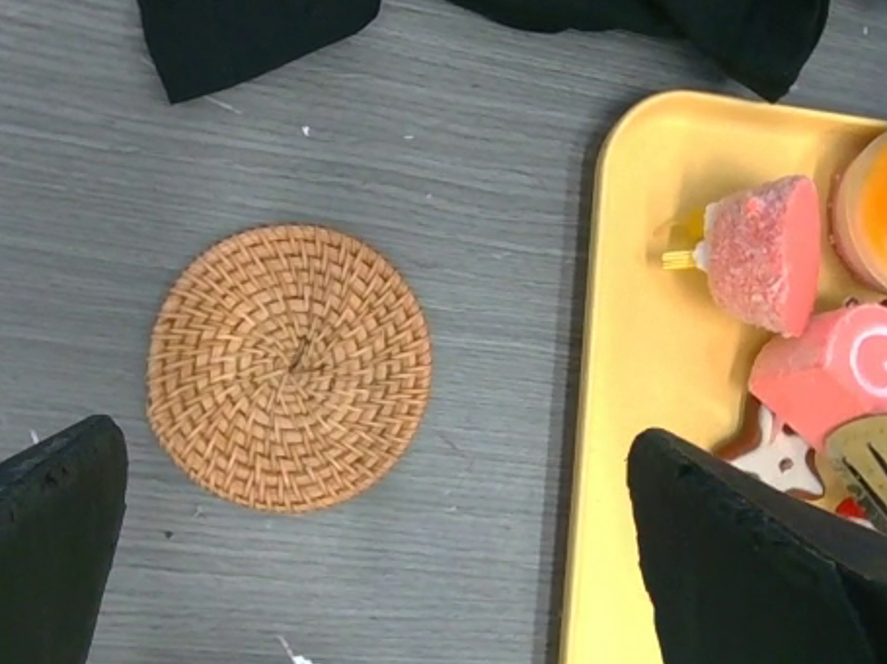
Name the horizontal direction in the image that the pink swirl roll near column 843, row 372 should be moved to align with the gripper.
left
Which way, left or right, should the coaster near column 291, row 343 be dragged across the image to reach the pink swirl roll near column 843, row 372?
right
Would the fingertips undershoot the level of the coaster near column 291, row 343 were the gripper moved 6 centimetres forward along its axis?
Yes.
